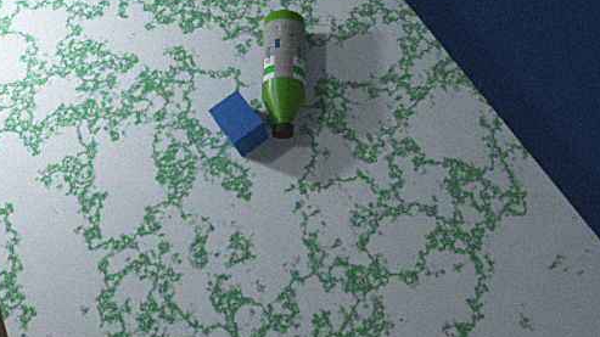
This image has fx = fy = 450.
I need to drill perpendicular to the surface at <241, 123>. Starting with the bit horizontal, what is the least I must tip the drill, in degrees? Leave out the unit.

90

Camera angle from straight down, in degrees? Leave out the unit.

17

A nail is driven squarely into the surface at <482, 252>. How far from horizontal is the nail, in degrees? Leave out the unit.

90

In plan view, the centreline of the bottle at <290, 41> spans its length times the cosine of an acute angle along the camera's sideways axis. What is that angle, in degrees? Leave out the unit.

90

